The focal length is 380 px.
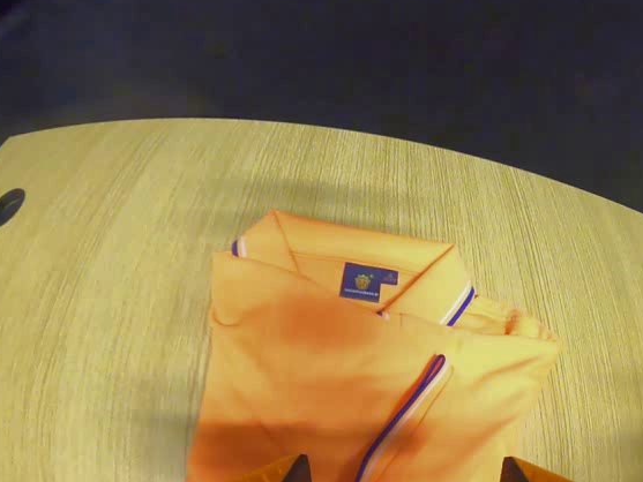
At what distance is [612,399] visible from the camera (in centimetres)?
22.0

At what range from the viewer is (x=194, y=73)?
13.24 inches

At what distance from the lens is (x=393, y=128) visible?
392 mm

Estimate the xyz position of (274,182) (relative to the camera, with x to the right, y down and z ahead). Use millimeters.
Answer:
(-47, -64, 351)

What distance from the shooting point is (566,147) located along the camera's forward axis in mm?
355

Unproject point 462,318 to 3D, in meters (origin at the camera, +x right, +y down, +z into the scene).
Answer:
(0.110, 0.068, 0.267)

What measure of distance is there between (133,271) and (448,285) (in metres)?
0.261

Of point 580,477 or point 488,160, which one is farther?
point 488,160

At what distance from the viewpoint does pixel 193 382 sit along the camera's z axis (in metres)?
0.231

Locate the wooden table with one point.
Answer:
(51, 354)

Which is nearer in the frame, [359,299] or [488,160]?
[359,299]

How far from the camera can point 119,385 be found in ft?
0.734

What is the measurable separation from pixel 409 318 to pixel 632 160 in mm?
361

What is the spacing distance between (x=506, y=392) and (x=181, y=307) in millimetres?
260

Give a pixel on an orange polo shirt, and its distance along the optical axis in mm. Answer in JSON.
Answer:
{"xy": [363, 389], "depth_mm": 224}

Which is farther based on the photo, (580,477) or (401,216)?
(401,216)

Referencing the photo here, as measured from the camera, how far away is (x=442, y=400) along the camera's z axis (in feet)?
0.725

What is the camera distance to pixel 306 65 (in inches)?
12.77

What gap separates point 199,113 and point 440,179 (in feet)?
0.939
